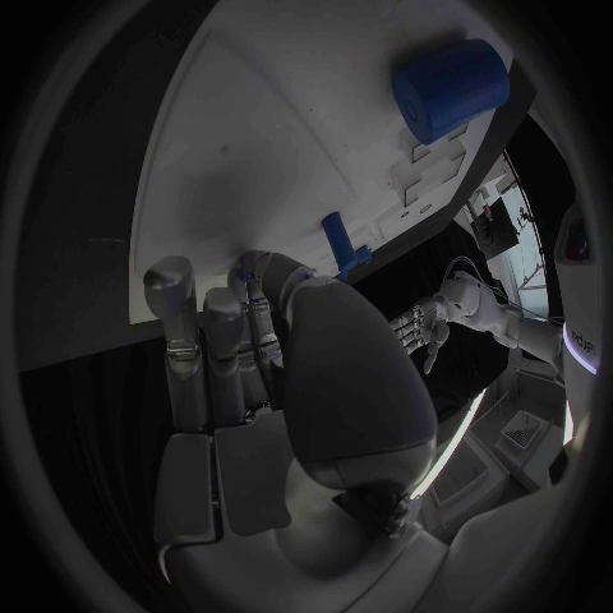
What is the distance between the camera and the spot at (427, 230)?
That's 16.4 in.
If you measured from the camera, would the spot at (391, 164) or the spot at (442, 419) be closer?
The spot at (391, 164) is in front.
The spot at (327, 189) vs the spot at (340, 224): is the first one nearer the camera? True or false?
True.
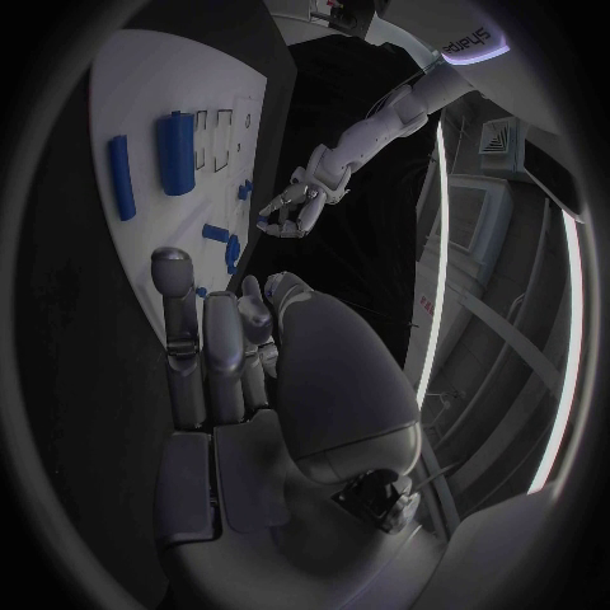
What is the distance between the camera and the spot at (431, 235)?
That's 102.2 in.
If you measured from the camera, would the spot at (398, 303) or the spot at (444, 367) be closer?
The spot at (398, 303) is in front.
The spot at (271, 148) vs the spot at (184, 179): is the first one nearer the camera? True or false?
False.
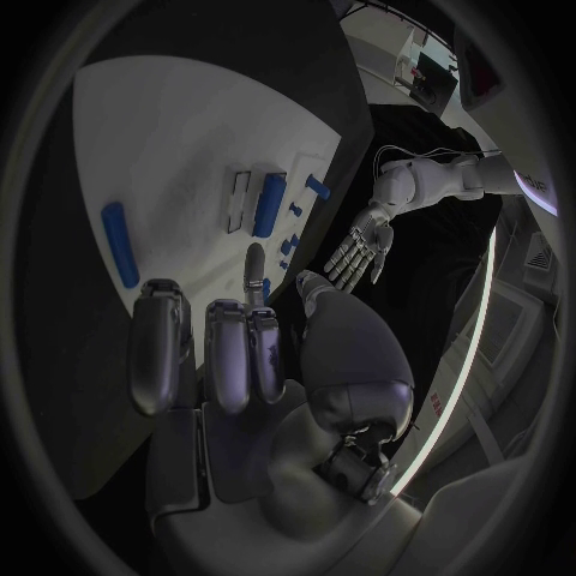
What is the distance between the camera and the spot at (311, 184)?
That's 9.9 in.
If you measured from the camera, would the spot at (175, 130) or the spot at (240, 153) be closer?
The spot at (175, 130) is in front.
The spot at (179, 184) vs the spot at (226, 241): is the first one nearer the camera? True or false?
True.
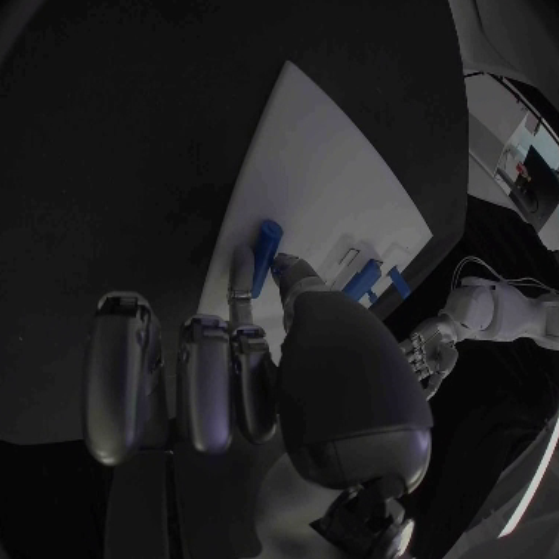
What is the distance between the camera and the spot at (169, 336)?
That's 6.5 in.
If you measured from the camera, would the spot at (167, 295) or the spot at (136, 215) be closer?
The spot at (136, 215) is in front.
The spot at (339, 249) vs the spot at (261, 93): is the first one nearer the camera? True or false?
False.
